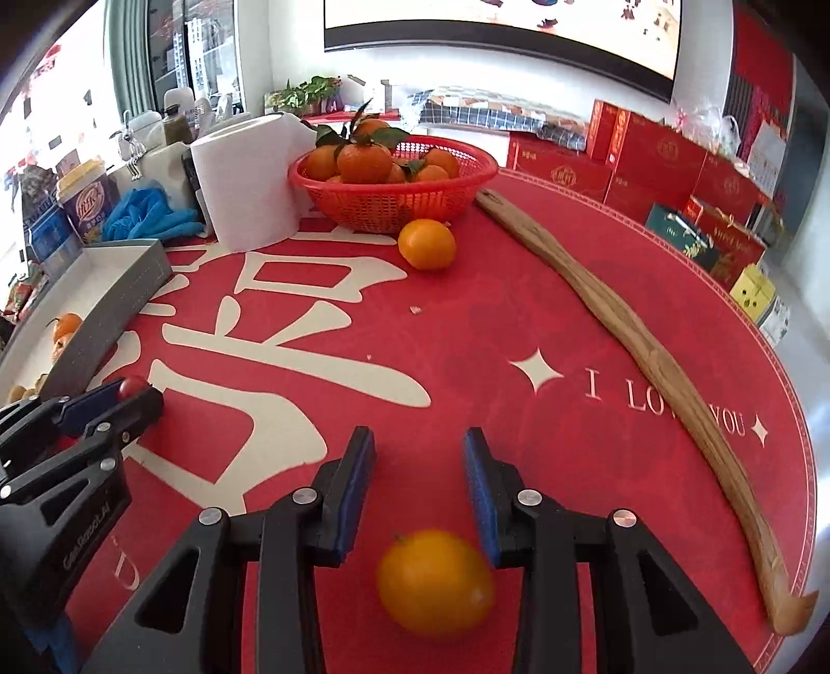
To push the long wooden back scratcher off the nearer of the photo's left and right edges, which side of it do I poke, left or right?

left

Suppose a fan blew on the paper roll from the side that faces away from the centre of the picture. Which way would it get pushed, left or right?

right

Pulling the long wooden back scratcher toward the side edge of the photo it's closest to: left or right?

right

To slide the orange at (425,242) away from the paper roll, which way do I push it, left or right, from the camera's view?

right

